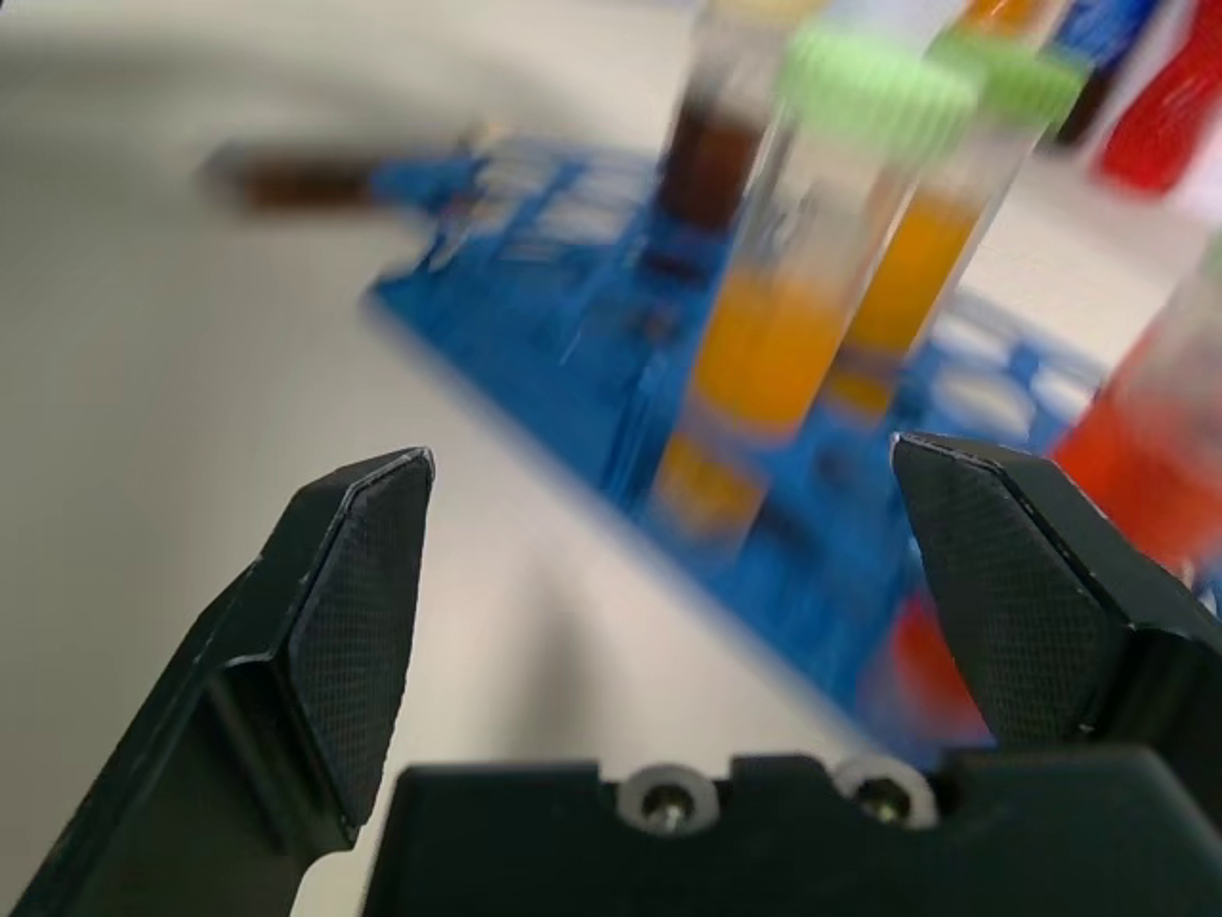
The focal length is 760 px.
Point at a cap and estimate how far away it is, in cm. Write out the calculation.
Position in the image: (860, 86)
Edges: (785, 61), (965, 126)
Size in the image = √((965 - 785)² + (126 - 61)²) = 191 px
Actual size ≈ 3.3 cm
Depth = focal length × actual size / size in the image = 760 × 3.3 / 191 = 13.1 cm
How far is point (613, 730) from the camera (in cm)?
15.0
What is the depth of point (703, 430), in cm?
17.6
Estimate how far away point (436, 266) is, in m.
0.241
